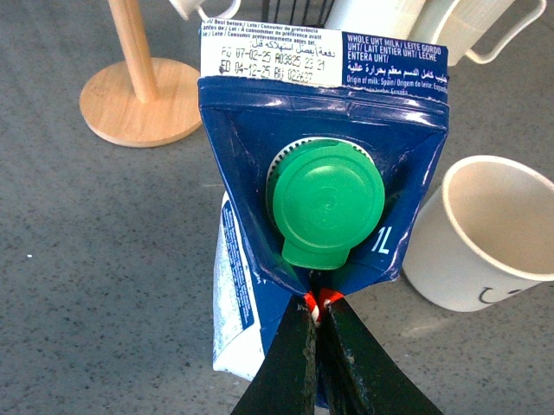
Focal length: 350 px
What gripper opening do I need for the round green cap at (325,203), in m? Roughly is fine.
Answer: 0.03 metres.
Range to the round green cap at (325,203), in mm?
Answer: 88 millimetres.
